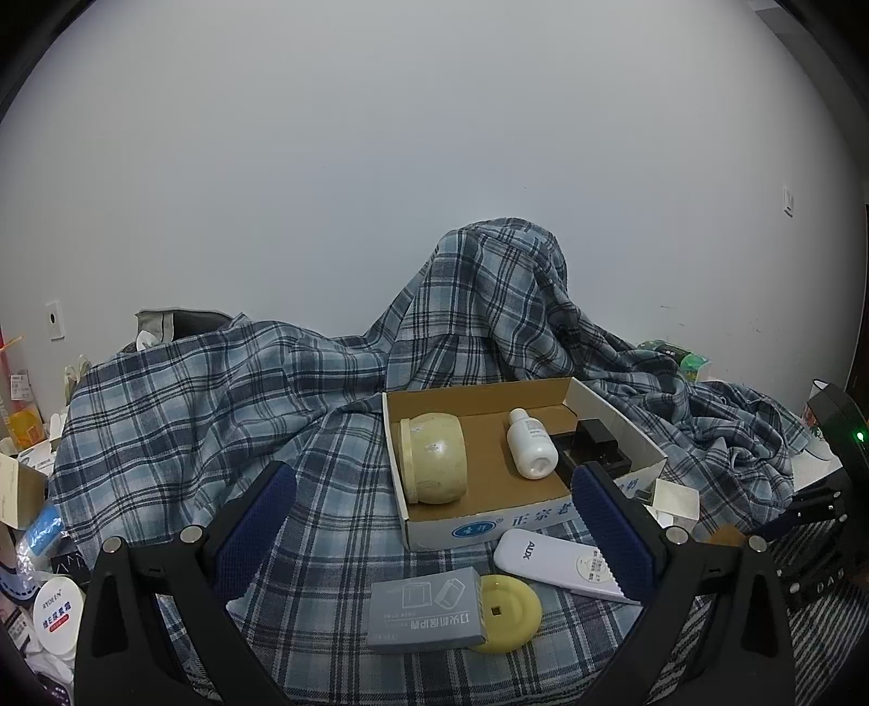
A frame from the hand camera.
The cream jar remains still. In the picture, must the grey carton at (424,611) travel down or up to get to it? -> Up.
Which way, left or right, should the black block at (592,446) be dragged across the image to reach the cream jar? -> Left.
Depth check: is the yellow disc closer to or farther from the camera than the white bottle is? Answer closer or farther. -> Closer.
